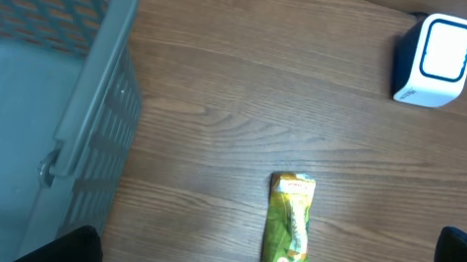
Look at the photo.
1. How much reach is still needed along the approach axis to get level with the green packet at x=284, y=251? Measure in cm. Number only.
23.3
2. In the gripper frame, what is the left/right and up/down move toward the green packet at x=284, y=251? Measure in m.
right by 0.028; down by 0.251
